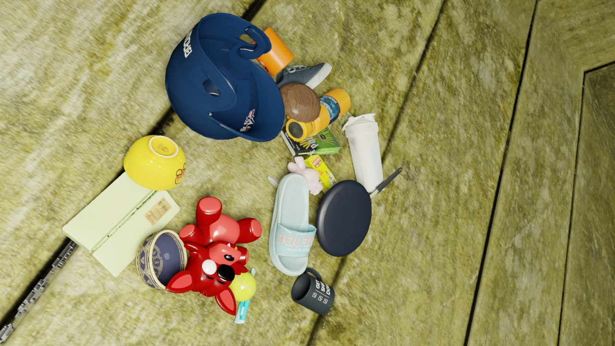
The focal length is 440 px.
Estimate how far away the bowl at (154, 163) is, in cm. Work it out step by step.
Edges: (123, 163), (186, 163)
Actual size parallel to the image plane ≈ 12.3 cm
Size in pixels = 186 − 123 = 63 px
Distance = focal length × actual size ÷ size in pixels = 440 × 12.3 ÷ 63 = 85.9 cm
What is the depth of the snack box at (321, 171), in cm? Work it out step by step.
Edges: (310, 155), (330, 187)
Actual size parallel to the image plane ≈ 10.0 cm
Size in pixels = √((330 − 310)² + (187 − 155)²) = 38 px
Distance = focal length × actual size ÷ size in pixels = 440 × 10.0 ÷ 38 = 115.8 cm
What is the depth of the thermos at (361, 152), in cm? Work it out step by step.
Edges: (351, 116), (371, 192)
Actual size parallel to the image plane ≈ 22.3 cm
Size in pixels = √((371 − 351)² + (192 − 116)²) = 79 px
Distance = focal length × actual size ÷ size in pixels = 440 × 22.3 ÷ 79 = 124.2 cm
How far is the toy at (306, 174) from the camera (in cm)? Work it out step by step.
Edges: (289, 162), (318, 193)
Actual size parallel to the image plane ≈ 11.0 cm
Size in pixels = √((318 − 289)² + (193 − 162)²) = 42 px
Distance = focal length × actual size ÷ size in pixels = 440 × 11.0 ÷ 42 = 115.2 cm
